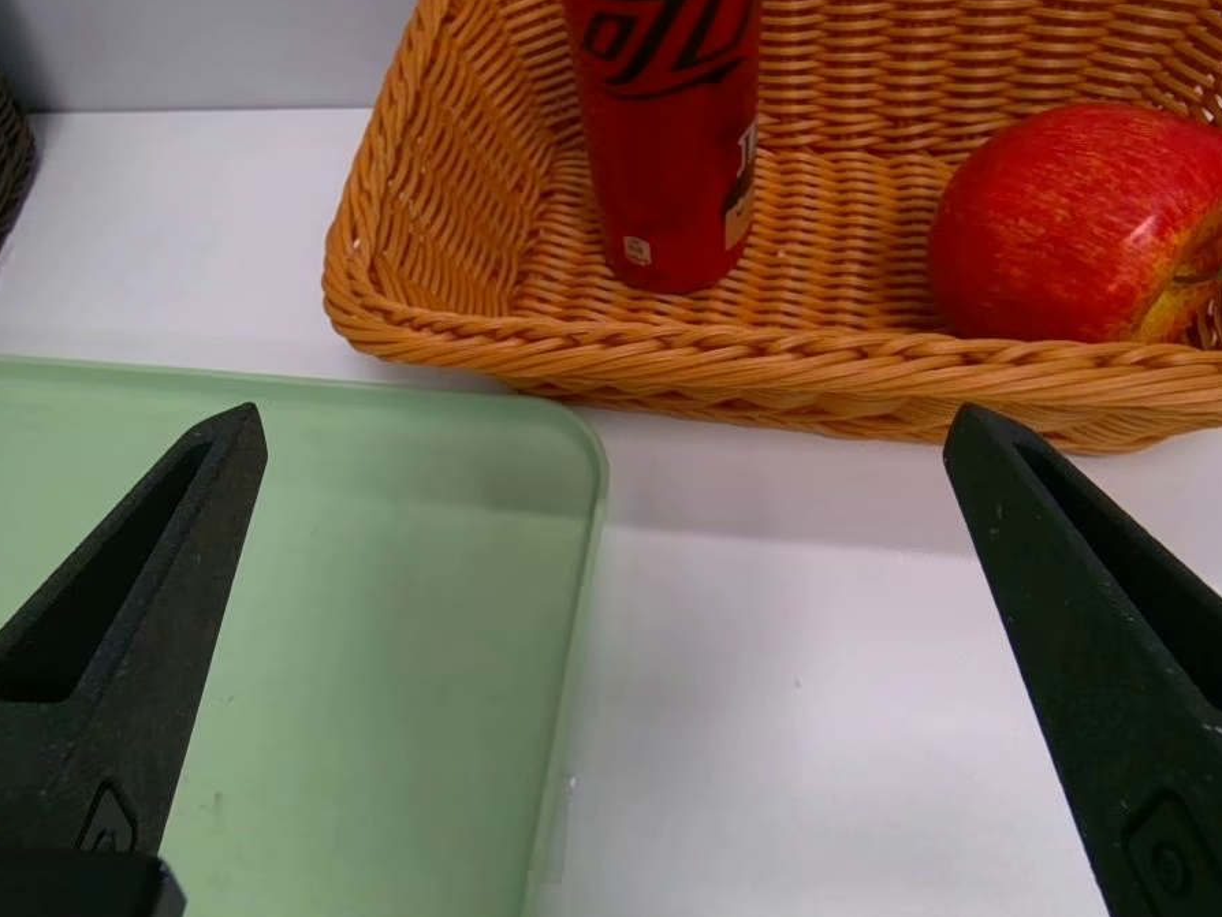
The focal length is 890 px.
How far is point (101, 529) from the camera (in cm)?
9.1
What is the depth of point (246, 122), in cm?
45.0
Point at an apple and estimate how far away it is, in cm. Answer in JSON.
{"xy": [1085, 227], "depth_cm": 24.3}
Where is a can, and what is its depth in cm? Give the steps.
Position in the image: (669, 138)
Edges: (584, 134), (756, 134)
Size in the image = 756 − 584 = 172 px
Real size ≈ 5.7 cm
Distance = focal length × real size / size in the image = 890 × 5.7 / 172 = 29.5 cm
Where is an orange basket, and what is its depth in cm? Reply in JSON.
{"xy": [464, 249], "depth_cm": 32.7}
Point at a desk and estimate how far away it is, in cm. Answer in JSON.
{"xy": [805, 686], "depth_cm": 27.3}
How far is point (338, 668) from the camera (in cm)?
29.9
